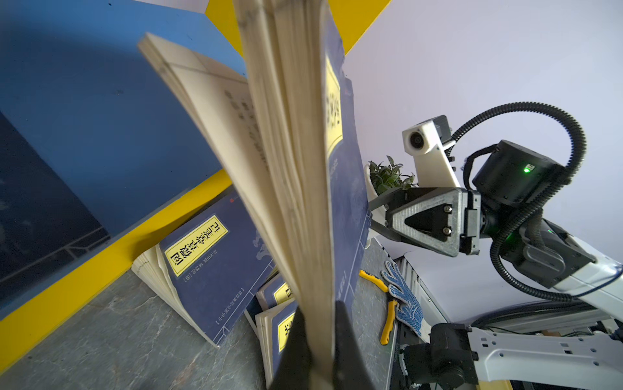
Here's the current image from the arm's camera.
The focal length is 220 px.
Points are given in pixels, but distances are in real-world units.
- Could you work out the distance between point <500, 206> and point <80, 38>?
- 18.1 inches
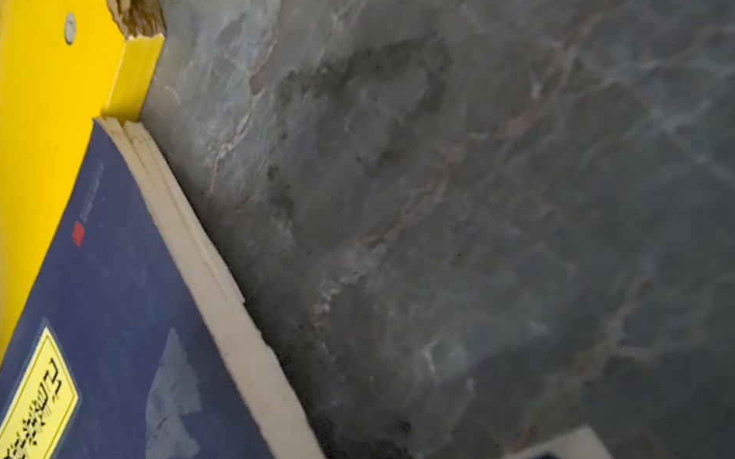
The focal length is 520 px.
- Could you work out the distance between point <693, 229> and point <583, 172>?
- 0.6 inches
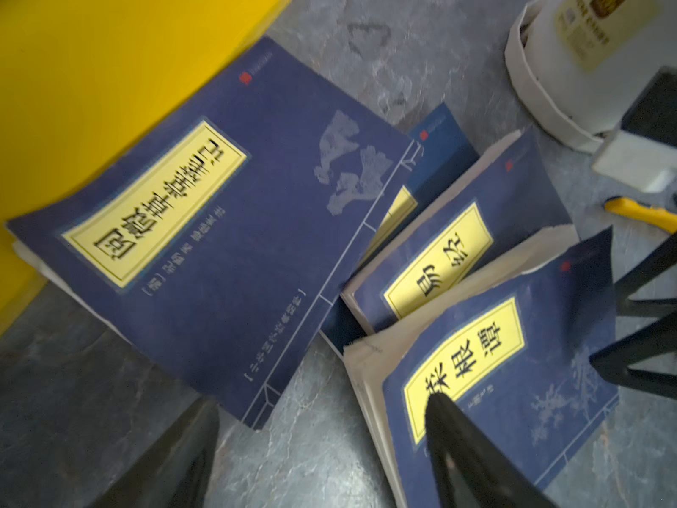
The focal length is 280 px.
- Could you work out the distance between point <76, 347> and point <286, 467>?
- 4.8 inches
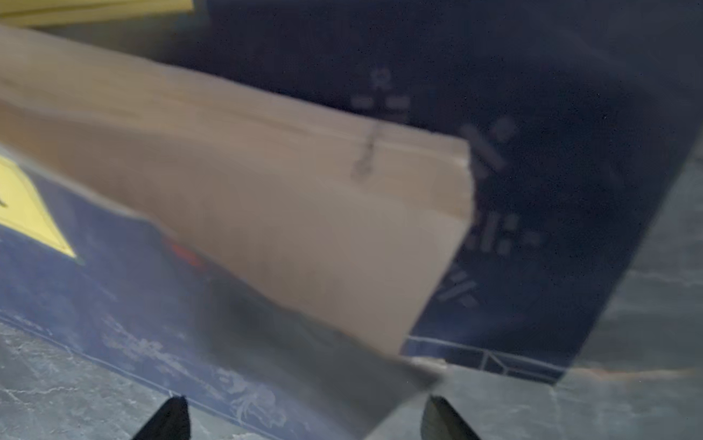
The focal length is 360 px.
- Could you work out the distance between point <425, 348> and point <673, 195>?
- 2.6 inches
